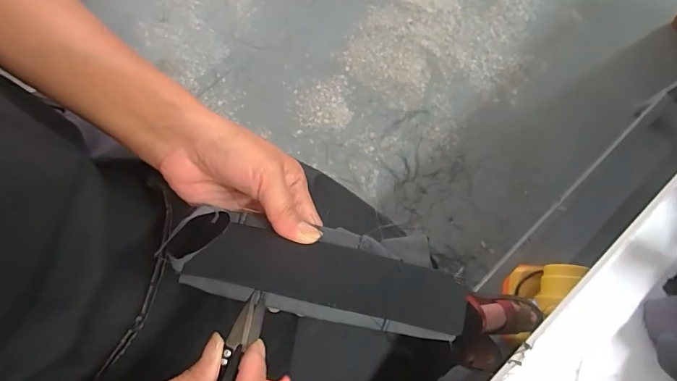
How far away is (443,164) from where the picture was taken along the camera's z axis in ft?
3.890

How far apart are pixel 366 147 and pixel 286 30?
0.470 metres

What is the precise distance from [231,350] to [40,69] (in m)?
0.206

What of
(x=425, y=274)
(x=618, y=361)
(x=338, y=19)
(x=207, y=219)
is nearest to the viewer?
(x=207, y=219)

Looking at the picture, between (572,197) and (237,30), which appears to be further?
(237,30)

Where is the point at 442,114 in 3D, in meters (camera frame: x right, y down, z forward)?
(0.304, -0.223, 1.227)

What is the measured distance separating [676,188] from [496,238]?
80.4 centimetres

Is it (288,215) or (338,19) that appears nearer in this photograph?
(288,215)

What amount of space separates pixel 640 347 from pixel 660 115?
1.135 m

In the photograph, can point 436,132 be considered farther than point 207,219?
Yes

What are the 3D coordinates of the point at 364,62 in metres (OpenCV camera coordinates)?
(0.081, -0.390, 1.281)

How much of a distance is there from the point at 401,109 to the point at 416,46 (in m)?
0.218

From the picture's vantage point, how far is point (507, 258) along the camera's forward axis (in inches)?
39.60

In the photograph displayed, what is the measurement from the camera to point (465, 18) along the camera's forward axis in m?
1.311

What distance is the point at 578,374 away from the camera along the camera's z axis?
0.328m

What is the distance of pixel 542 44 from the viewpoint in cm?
134.5

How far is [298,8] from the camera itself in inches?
53.35

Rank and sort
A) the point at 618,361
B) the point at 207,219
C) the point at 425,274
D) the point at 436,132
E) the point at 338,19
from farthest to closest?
the point at 338,19 → the point at 436,132 → the point at 618,361 → the point at 425,274 → the point at 207,219

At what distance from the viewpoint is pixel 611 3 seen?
142.8 cm

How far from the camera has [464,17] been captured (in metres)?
1.311

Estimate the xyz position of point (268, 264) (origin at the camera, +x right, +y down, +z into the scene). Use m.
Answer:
(-0.043, 0.045, 0.257)

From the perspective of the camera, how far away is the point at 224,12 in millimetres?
1344

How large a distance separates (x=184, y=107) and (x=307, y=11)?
3.994ft
